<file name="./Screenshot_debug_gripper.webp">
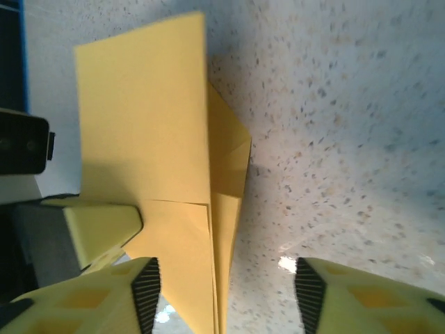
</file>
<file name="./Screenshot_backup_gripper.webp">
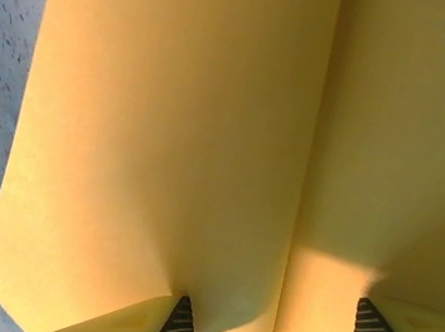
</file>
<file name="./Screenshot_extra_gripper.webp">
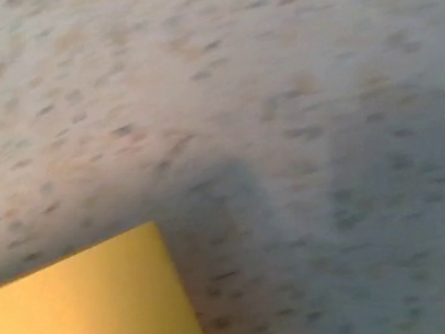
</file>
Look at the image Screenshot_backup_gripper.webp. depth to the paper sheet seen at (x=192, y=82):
3.6 inches.
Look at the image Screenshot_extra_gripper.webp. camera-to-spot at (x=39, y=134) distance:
4.8 inches.
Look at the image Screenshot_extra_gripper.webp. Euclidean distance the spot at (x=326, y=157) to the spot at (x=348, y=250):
0.8 inches.
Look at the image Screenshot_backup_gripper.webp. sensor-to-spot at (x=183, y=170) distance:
3.9 inches.
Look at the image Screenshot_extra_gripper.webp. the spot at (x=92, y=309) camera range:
3.7 inches.
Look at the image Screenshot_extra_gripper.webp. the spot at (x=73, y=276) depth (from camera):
3.7 inches.
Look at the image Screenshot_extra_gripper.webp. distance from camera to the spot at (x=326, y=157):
4.0 inches.
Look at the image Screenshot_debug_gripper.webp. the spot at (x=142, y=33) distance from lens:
5.9 inches.
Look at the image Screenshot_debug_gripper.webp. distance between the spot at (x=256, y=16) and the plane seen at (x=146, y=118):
3.4 inches.
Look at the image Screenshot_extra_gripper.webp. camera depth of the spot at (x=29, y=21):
4.8 inches.
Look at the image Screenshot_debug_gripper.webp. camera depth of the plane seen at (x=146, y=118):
6.1 inches.
